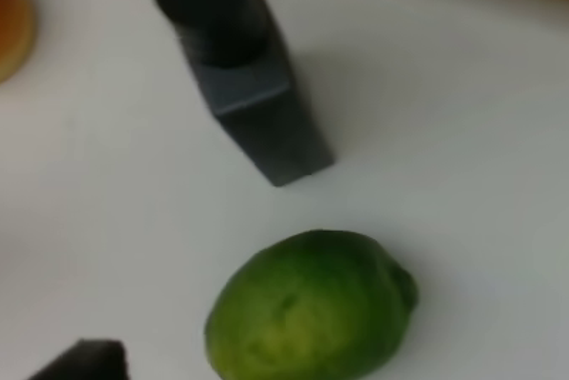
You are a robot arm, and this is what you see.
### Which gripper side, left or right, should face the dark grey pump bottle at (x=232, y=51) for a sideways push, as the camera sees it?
left

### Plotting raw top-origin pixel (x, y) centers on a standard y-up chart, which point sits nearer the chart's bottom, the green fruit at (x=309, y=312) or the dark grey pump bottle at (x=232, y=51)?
the dark grey pump bottle

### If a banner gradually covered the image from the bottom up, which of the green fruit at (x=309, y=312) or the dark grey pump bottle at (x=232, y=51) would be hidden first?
the green fruit

